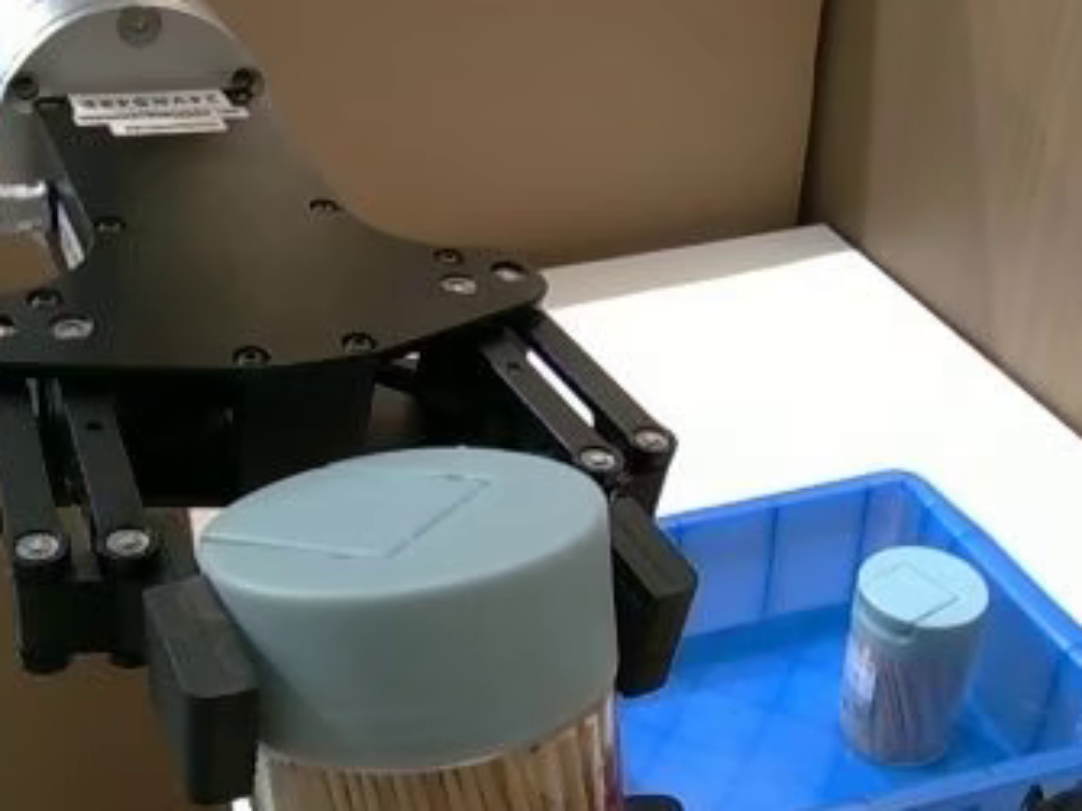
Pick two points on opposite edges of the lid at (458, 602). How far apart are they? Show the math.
Actual span ≈ 4.0 cm
Opposite edges: (242, 635), (610, 579)
Span in pixels = √((610 - 242)² + (635 - 579)²) = 372 px
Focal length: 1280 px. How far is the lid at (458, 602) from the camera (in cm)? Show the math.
Distance from the camera = focal length · actual span / span in pixels = 1280 · 4.0 / 372 = 13.8 cm
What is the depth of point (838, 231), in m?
0.95
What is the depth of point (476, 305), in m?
0.20
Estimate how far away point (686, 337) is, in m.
0.84
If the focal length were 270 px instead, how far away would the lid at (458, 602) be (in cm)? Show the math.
Distance from the camera = focal length · actual span / span in pixels = 270 · 4.0 / 372 = 2.9 cm
